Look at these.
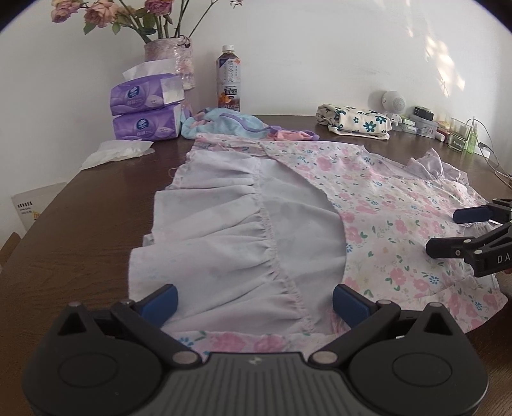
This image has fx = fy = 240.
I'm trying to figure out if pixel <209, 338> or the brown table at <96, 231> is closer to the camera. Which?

pixel <209, 338>

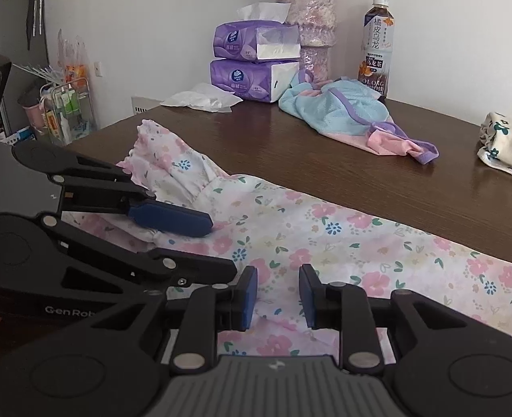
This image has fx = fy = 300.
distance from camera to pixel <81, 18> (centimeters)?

122.6

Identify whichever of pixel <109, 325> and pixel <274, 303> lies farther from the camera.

pixel <274, 303>

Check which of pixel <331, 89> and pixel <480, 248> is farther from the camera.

pixel <331, 89>

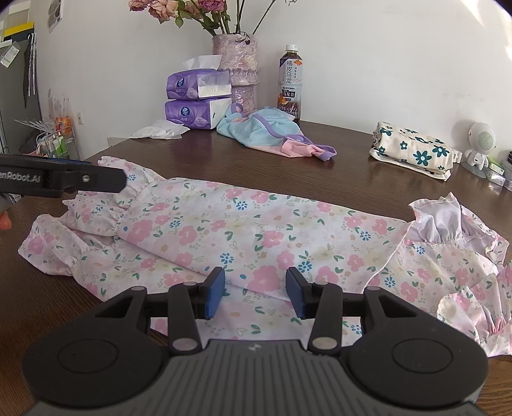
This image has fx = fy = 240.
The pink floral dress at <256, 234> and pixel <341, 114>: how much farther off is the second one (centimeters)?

38.3

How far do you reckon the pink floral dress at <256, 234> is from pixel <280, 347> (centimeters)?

14.2

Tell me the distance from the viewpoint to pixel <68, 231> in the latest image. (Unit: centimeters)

17.8

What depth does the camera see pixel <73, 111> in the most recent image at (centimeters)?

119.4

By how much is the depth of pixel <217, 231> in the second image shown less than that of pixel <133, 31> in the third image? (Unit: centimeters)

49.2

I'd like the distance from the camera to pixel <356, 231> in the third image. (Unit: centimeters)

19.4

